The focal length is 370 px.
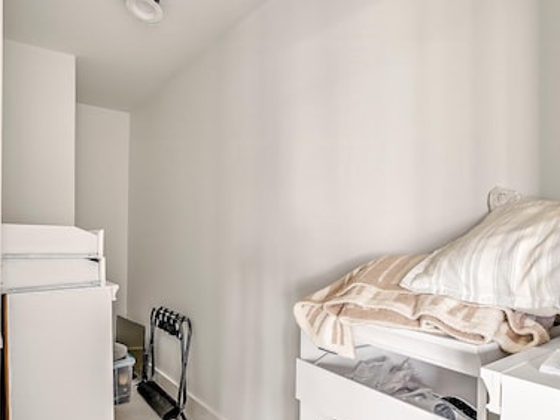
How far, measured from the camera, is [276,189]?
186 cm

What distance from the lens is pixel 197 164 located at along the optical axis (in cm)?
251

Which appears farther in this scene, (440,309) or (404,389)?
(404,389)

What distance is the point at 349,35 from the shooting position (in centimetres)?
156

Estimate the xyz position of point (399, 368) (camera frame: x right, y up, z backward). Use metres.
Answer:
(0.38, -0.52, -1.23)

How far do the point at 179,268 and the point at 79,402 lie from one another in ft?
4.34

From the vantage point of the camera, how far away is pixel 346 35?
157cm

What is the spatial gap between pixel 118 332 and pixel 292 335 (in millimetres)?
2447

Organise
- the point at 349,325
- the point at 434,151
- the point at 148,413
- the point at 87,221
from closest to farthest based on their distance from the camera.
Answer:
1. the point at 349,325
2. the point at 434,151
3. the point at 148,413
4. the point at 87,221

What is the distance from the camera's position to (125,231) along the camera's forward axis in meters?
3.51

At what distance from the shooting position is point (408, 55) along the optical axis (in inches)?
53.8

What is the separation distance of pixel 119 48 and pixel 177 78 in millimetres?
478

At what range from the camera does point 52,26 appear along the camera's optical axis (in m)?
2.09

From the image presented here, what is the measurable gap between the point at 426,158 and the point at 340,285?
504 mm

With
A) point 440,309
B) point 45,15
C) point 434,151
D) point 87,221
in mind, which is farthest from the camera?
point 87,221

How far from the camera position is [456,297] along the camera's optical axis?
886mm

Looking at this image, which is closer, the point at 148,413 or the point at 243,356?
the point at 243,356

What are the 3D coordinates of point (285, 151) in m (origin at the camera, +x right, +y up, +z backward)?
(0.01, 0.28, -1.82)

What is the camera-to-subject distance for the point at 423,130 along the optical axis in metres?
1.31

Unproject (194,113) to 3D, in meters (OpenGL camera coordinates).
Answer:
(-0.60, 0.65, -2.57)

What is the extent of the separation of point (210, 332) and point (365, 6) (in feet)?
6.25

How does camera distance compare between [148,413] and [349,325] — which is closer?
[349,325]

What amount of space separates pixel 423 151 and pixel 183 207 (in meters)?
1.81
